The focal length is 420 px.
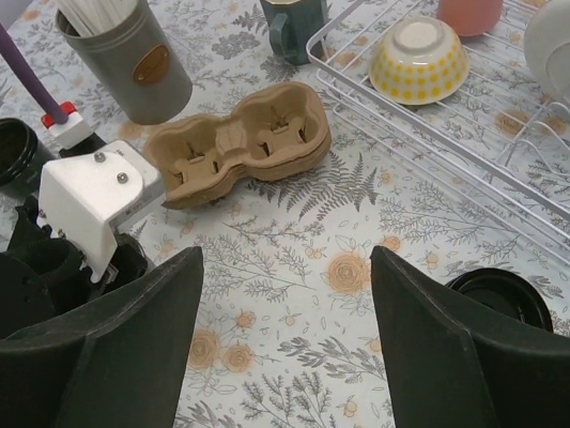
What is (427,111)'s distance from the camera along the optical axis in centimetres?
51.2

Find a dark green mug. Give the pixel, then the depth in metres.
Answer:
[295,0], 0.507 metres

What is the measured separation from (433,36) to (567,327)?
0.330 meters

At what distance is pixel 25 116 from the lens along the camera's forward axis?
0.649 metres

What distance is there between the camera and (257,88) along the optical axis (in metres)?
0.582

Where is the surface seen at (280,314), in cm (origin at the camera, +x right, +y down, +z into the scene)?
(-0.4, 10.4, 44.1)

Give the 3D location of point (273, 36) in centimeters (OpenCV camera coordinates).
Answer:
(-1.4, -20.8, 48.7)

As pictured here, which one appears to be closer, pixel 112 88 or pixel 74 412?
pixel 74 412

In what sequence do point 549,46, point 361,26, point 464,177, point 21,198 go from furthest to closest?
point 361,26, point 21,198, point 464,177, point 549,46

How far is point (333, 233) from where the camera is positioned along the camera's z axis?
468 millimetres

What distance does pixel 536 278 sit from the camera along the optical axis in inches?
16.03

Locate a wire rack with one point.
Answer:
[374, 93]

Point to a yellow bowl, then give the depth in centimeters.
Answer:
(418, 56), 46.7 centimeters

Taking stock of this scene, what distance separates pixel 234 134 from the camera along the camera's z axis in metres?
0.467

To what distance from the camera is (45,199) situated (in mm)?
240

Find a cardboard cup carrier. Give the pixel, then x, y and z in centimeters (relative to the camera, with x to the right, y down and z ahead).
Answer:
(240, 146), at (-4.9, -7.4, 46.0)

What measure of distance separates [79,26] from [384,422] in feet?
1.781

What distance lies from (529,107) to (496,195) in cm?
12.7

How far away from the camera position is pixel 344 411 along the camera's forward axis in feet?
1.284

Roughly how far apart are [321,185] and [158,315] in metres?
0.404
